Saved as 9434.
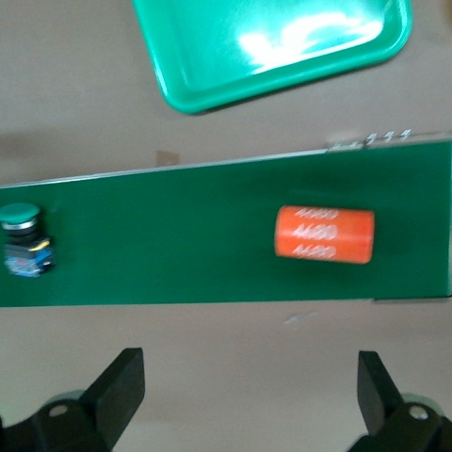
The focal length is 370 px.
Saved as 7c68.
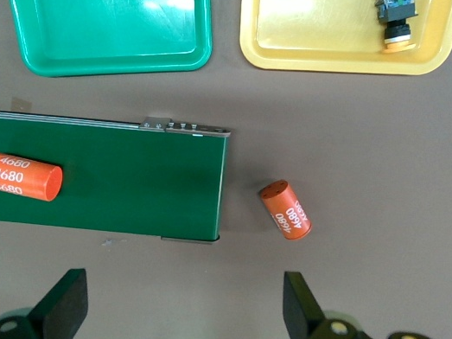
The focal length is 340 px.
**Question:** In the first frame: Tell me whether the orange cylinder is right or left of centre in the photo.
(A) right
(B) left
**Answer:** (A)

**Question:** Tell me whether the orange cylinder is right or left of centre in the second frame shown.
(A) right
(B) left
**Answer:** (B)

